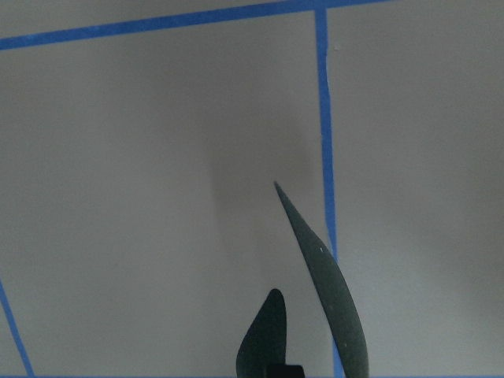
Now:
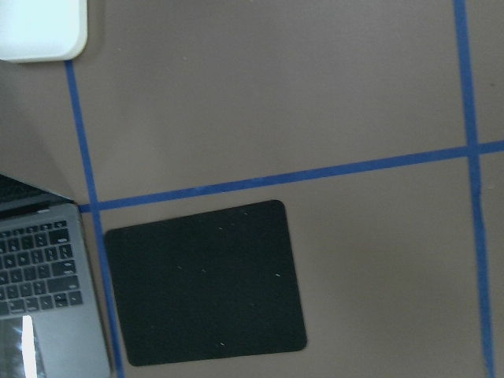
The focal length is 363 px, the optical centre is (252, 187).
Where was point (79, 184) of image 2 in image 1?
out of view
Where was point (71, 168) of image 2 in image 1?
out of view
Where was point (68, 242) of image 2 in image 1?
out of view
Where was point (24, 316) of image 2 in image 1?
out of view
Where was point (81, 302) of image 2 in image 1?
out of view
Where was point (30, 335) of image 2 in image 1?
out of view
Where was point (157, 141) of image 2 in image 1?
out of view
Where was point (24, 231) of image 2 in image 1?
out of view
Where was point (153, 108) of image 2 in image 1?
out of view
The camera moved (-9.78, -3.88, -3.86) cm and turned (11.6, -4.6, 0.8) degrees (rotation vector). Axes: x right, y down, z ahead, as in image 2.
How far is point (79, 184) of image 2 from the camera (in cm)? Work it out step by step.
Same point in image 1: out of view, so can't triangulate
Estimated depth ≈ 41.3 cm
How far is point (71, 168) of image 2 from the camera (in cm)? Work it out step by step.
Same point in image 1: out of view, so can't triangulate
Estimated depth ≈ 41.3 cm
